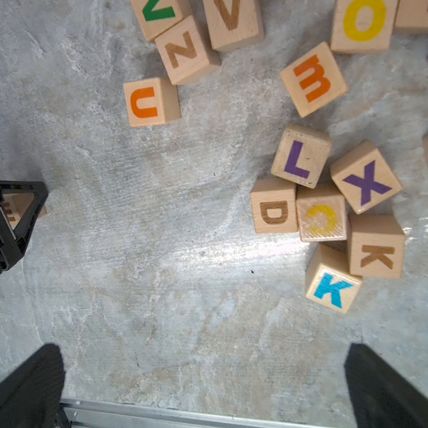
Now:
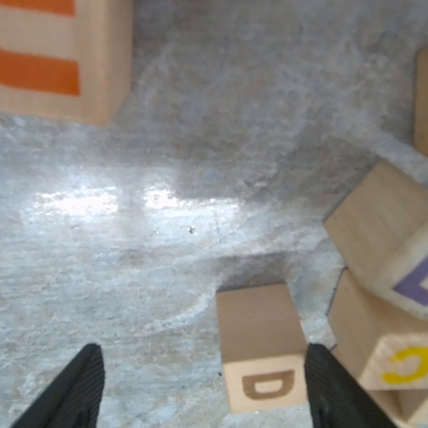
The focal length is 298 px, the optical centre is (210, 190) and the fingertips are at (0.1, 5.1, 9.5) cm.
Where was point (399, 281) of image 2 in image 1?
[285, 166]
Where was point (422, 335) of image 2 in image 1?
[317, 198]
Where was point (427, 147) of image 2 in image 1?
[299, 109]
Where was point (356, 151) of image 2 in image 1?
[275, 120]
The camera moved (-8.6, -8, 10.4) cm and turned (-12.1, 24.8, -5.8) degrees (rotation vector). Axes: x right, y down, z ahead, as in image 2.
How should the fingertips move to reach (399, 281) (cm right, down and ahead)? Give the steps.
In image 1: (285, 166)
Lens distortion: small
With the camera's turn undone = (285, 166) rotated by (12.1, -24.8, 5.8) degrees = (159, 102)
Shift in x = 159 - 399 = -240 px
Pixels from centre = 159 - 210 = -51 px
Depth = (focal length * move right - pixels from centre * move ahead) / shift = (298 * (-8.6) - (-51) * 10.4) / (-240) = (-2562.8 - (-530.4)) / (-240) = -2032.4 / (-240) = 8.5 cm
Right of the camera: about 5.4 cm
Down from the camera: about 2.4 cm
Offset = (right, down, depth) - fingertips = (5.4, 2.4, 8.5) - (0.1, 5.1, 9.5) = (5.3, -2.7, -1.0) cm
Between the fingers? no
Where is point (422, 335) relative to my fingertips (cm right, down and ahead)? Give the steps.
In image 1: (317, 198)
Lens distortion: small
With the camera's turn undone = (317, 198) rotated by (12.1, -24.8, 5.8) degrees = (186, 139)
Shift in x = 186 - 422 = -236 px
Pixels from centre = 186 - 210 = -24 px
Depth = (focal length * move right - pixels from centre * move ahead) / shift = (298 * (-8.6) - (-24) * 10.4) / (-236) = (-2562.8 - (-249.6)) / (-236) = -2313.2 / (-236) = 9.8 cm
Right of the camera: about 7.0 cm
Down from the camera: about 4.5 cm
Offset = (right, down, depth) - fingertips = (7.0, 4.5, 9.8) - (0.1, 5.1, 9.5) = (6.9, -0.6, 0.3) cm
Between the fingers? no
